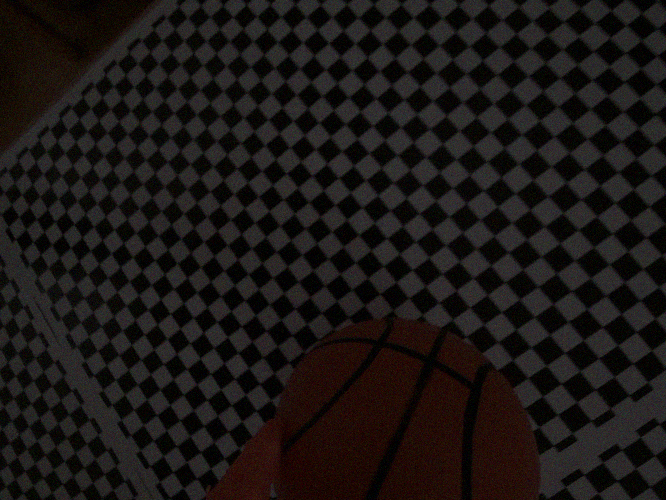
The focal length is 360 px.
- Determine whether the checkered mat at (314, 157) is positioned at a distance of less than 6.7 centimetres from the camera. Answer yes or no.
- No
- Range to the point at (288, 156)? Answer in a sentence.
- The estimated depth of the point at (288, 156) from the camera is 14.7 centimetres.
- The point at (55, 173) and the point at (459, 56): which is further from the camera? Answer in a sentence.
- Of the point at (55, 173) and the point at (459, 56), the camera is farther from the point at (55, 173).
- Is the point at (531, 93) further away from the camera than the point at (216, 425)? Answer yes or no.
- No
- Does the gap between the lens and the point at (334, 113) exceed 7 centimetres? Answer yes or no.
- Yes
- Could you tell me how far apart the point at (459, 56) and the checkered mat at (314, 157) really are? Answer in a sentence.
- The point at (459, 56) and the checkered mat at (314, 157) are 6.6 centimetres apart.
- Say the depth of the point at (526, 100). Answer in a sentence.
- Judging by eye, the point at (526, 100) is 13.4 centimetres from the camera.
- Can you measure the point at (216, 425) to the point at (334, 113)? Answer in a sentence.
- Taking depth into account, the point at (216, 425) and the point at (334, 113) are 13.9 centimetres apart.
